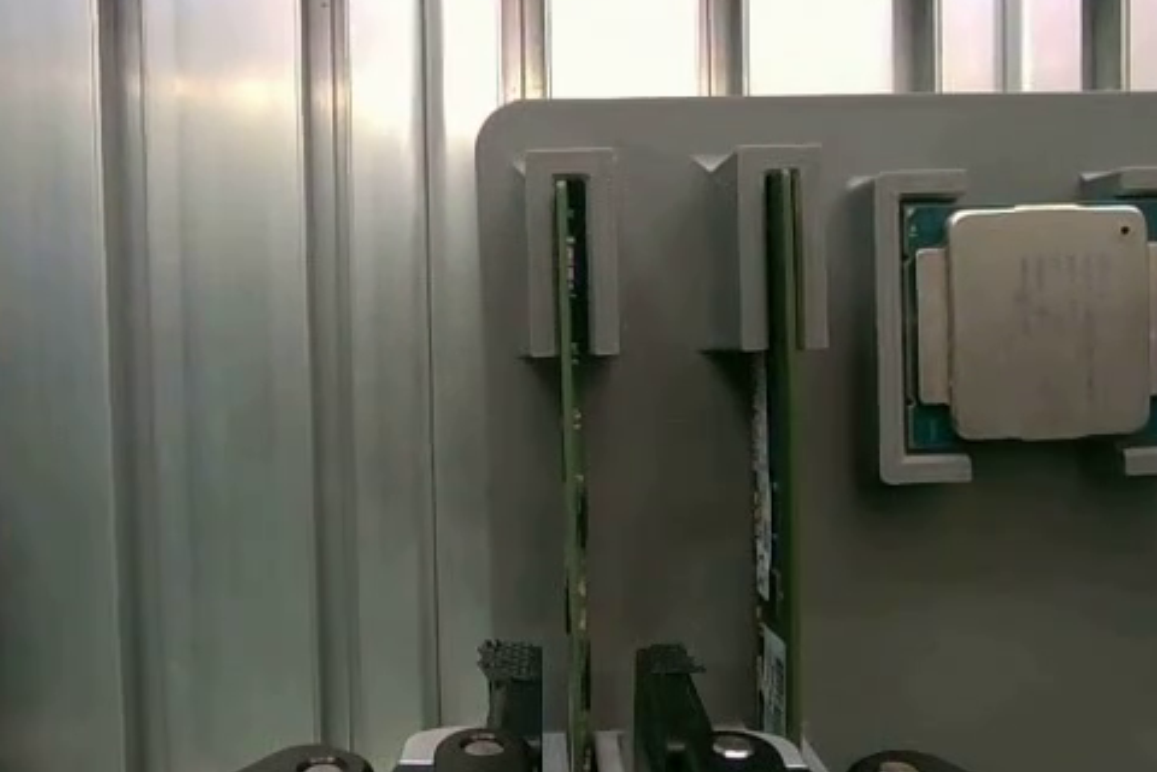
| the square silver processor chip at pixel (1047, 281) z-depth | 17.4 centimeters |
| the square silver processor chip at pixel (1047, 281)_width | 3.8 centimeters |
